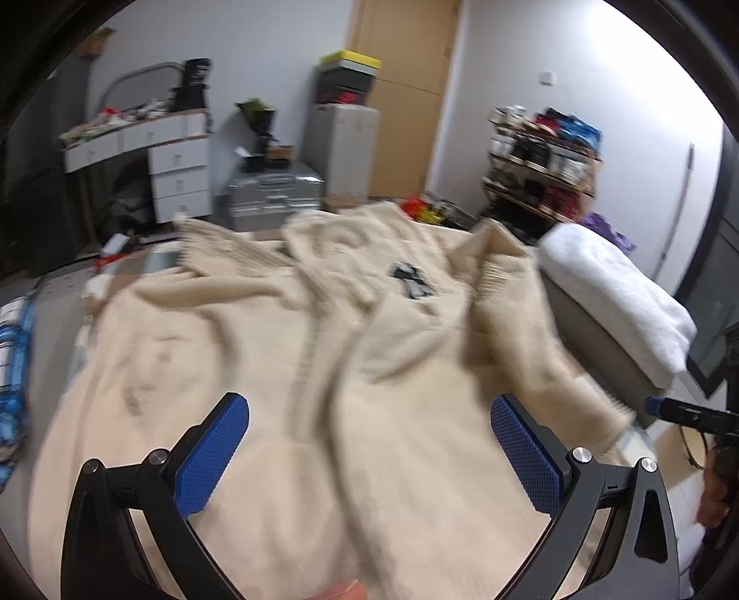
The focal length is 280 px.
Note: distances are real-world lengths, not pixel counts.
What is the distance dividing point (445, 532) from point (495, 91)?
6.794 feet

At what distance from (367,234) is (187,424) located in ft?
0.90

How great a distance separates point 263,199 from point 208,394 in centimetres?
117.0

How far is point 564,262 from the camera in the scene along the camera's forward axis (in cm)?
30.9

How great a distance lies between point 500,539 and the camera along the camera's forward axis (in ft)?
0.41

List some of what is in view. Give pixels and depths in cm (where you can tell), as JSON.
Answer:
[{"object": "folded blue plaid quilt", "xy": [14, 360]}, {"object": "dark chest logo", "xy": [411, 282], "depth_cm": 29.3}, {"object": "cream ribbed cardigan", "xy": [287, 369], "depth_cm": 19.1}, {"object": "silver suitcase", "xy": [273, 194], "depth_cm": 113.5}, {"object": "shoe rack", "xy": [541, 171], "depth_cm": 96.4}, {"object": "white fluffy blanket", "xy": [614, 296]}]

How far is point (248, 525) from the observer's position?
0.11 metres

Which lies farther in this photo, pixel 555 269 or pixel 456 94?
pixel 456 94

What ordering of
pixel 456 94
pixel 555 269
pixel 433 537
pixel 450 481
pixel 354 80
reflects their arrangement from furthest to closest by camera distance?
1. pixel 456 94
2. pixel 354 80
3. pixel 555 269
4. pixel 450 481
5. pixel 433 537

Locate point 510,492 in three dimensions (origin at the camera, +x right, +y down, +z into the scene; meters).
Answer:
(0.099, 0.126, 0.153)

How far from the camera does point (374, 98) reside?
146.7cm

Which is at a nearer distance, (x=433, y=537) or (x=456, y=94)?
(x=433, y=537)

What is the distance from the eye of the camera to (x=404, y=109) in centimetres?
158.2

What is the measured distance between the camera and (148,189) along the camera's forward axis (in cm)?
104.1

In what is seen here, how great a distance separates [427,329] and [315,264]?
145 millimetres

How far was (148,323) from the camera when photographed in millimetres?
200

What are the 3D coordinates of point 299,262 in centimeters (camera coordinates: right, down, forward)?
(-7.4, -5.4, 28.9)

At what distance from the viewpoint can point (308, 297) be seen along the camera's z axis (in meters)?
0.26
